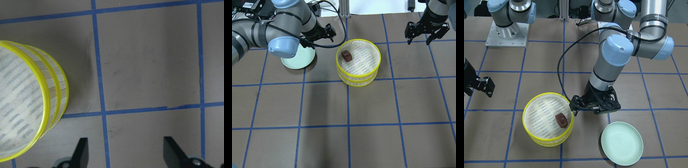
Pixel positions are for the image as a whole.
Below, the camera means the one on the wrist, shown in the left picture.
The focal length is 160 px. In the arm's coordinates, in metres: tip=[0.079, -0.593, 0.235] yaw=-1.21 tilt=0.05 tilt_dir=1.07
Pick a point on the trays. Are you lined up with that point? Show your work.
Trays: pixel (22, 101)
Where the gripper would land: (121, 103)
Error right in the picture ≈ -0.186 m
Error up in the picture ≈ 0.021 m
Picture right, in the arm's axes = (cos(yaw), sin(yaw)) = (cos(-1.21), sin(-1.21)) = (0.353, -0.936)
Picture up, in the arm's axes = (-sin(yaw), cos(yaw)) = (0.936, 0.353)
Move = error right × picture right + error up × picture up = -0.186 × (0.353, -0.936) + 0.021 × (0.936, 0.353) = (-0.046, 0.182) m
Target = tip + move = (0.079, -0.593) + (-0.046, 0.182) = (0.033, -0.411) m
Length of the move = √((-0.046)² + 0.182²) = 0.188 m
Lined up (within 0.02 m)? 0.188 ≥ 0.02, so no
